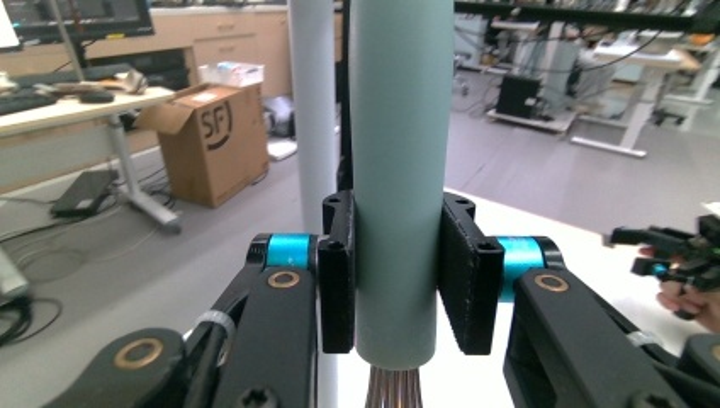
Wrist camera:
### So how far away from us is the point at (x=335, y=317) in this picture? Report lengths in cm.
8.0 cm

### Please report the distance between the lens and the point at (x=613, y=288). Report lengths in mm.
608 mm

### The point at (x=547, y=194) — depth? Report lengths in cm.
229.8 cm

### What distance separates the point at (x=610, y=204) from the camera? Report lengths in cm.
222.6 cm

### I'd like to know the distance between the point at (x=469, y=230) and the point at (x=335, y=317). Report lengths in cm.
3.5 cm

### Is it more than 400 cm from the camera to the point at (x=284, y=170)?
no

